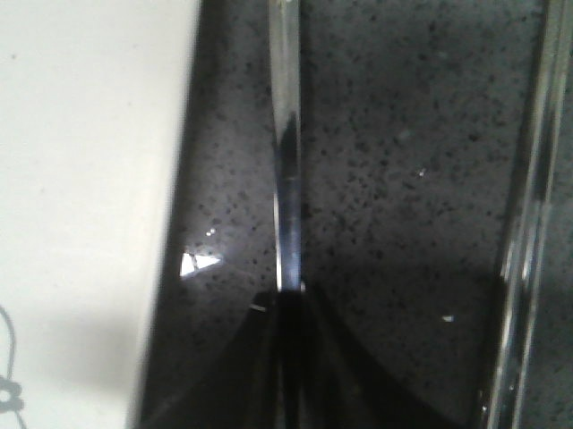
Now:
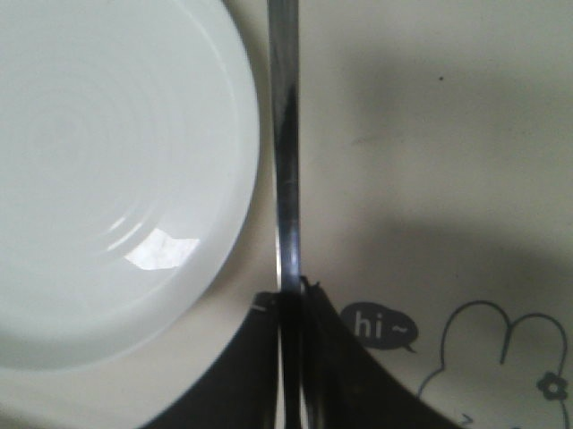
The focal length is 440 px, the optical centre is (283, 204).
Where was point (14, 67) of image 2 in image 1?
out of view
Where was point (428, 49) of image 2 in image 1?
out of view
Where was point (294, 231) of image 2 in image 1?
moved
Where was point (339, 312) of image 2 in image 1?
on the gripper
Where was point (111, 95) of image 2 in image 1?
out of view
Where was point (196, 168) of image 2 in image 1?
out of view
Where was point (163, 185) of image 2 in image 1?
out of view
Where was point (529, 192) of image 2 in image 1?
out of view
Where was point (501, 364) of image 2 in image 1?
out of view
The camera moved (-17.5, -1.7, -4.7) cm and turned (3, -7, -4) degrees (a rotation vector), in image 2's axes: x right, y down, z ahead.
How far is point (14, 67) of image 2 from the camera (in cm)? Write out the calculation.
In image 1: out of view, so can't triangulate
Depth by eye ≈ 19.3 cm
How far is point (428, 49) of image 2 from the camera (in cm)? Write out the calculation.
In image 1: out of view, so can't triangulate
Depth by eye ≈ 18.1 cm
